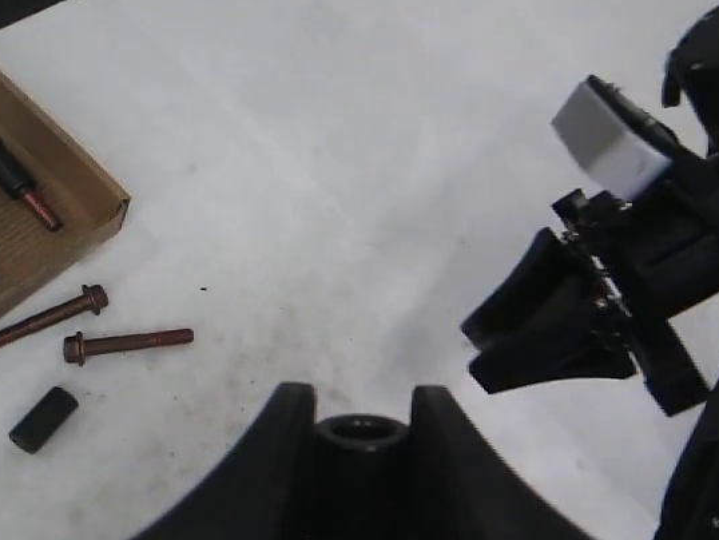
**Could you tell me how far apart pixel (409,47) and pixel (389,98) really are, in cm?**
7.1 cm.

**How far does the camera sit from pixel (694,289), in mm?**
289 mm.

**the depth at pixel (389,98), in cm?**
58.1 cm.

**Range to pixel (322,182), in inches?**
20.3 in.

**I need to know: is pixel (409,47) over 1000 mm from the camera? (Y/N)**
N.

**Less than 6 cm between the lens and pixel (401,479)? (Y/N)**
N.

